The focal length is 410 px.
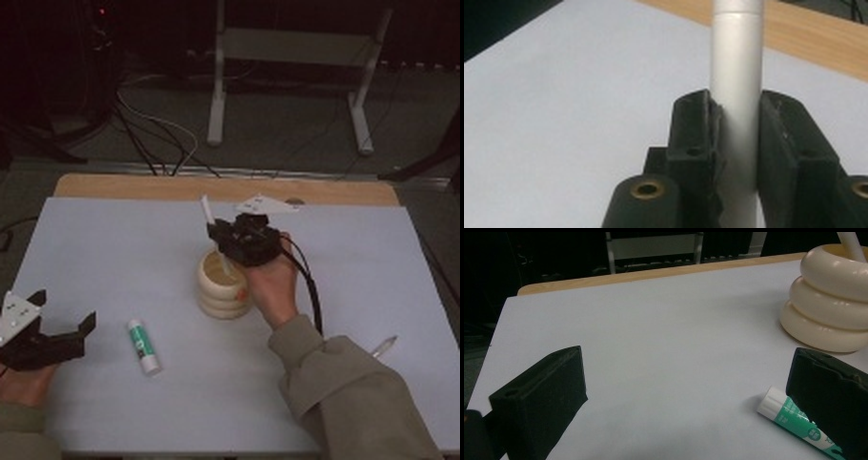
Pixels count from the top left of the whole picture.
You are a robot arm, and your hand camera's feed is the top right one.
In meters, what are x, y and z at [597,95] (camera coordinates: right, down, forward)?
(-0.058, -0.016, 0.353)

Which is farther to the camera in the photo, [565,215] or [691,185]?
[565,215]

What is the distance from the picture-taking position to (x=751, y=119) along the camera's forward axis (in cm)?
9.4

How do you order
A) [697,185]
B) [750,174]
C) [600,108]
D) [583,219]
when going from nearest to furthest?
1. [697,185]
2. [750,174]
3. [583,219]
4. [600,108]

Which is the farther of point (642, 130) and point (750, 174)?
point (642, 130)

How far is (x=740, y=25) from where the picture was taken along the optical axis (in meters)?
0.090

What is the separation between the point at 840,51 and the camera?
0.362 m

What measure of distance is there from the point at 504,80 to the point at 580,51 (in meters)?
0.074

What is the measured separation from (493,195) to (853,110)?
0.263 metres

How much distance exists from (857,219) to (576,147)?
0.886 feet

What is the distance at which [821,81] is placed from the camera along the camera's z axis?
31.2 centimetres

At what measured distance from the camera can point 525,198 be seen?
28.9cm

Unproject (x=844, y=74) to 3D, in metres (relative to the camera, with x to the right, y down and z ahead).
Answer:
(0.153, -0.034, 0.341)

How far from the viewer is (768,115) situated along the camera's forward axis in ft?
0.291

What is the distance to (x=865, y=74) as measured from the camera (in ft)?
1.103

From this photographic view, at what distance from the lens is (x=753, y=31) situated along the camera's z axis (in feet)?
0.297

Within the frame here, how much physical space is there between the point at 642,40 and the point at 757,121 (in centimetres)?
31.3
